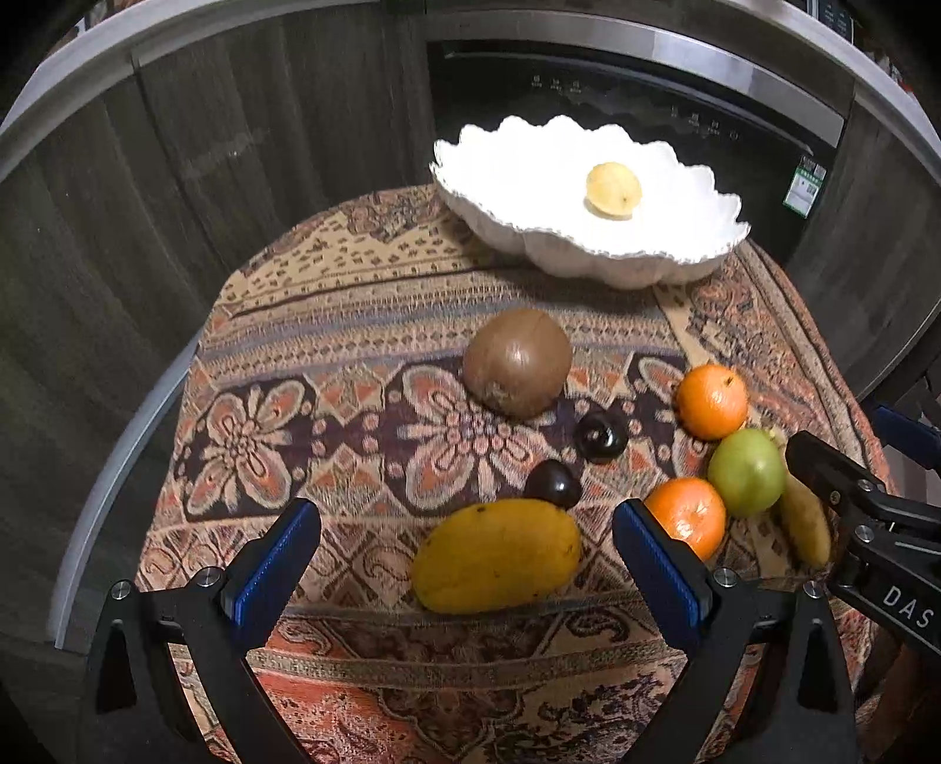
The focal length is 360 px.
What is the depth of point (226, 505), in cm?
17.9
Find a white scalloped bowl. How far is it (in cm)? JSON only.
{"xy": [594, 253], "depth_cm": 19.3}
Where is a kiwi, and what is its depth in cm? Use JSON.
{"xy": [516, 362], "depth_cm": 17.4}
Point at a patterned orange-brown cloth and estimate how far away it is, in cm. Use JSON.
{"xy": [353, 328], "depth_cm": 24.8}
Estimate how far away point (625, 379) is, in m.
0.216
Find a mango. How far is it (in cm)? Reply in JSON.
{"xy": [497, 555], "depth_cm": 13.6}
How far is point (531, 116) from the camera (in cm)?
39.6
